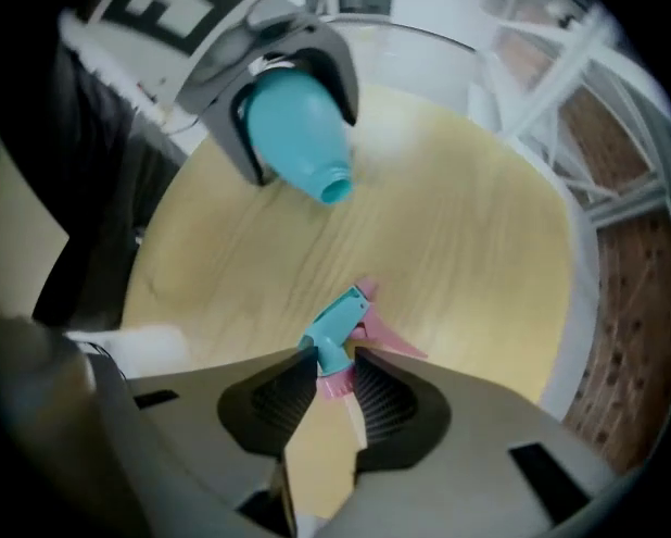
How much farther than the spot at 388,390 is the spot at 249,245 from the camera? Estimated 9.2 cm.
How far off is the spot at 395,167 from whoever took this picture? Roughly 15.6 cm from the viewpoint.
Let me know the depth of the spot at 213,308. Approximately 15.2 cm.
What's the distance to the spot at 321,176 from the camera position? Maybe 9.8 cm.
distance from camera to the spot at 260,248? The spot at 260,248 sits about 15.6 cm away.
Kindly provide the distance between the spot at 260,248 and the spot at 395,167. Straight line: 16.8 cm.
